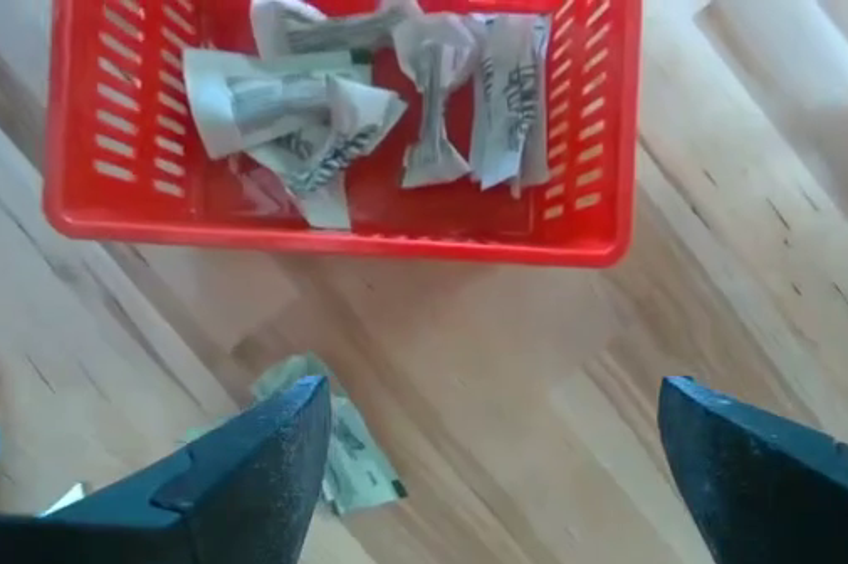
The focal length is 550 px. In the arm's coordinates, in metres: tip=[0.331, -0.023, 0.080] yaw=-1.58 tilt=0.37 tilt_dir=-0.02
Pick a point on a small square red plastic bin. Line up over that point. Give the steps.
Small square red plastic bin: pixel (136, 187)
Going straight down, the gripper lands at: (479, 356)
Gap right in the picture: about -0.106 m
Gap up in the picture: about 0.054 m
Picture right, in the arm's axes = (cos(yaw), sin(yaw)) = (cos(-1.58), sin(-1.58)) = (-0.009, -1.000)
Picture up, in the arm's axes = (-sin(yaw), cos(yaw)) = (1.000, -0.009)
Move = gap right * picture right + gap up * picture up = -0.106 * (-0.009, -1.000) + 0.054 * (1.000, -0.009) = (0.055, 0.106) m
Goal = tip + move = (0.331, -0.023) + (0.055, 0.106) = (0.386, 0.083) m
Distance to move = sqrt(0.055^2 + 0.106^2) = 0.119 m
Lined up before the move (within 0.02 m)? 0.119 >= 0.02, so no
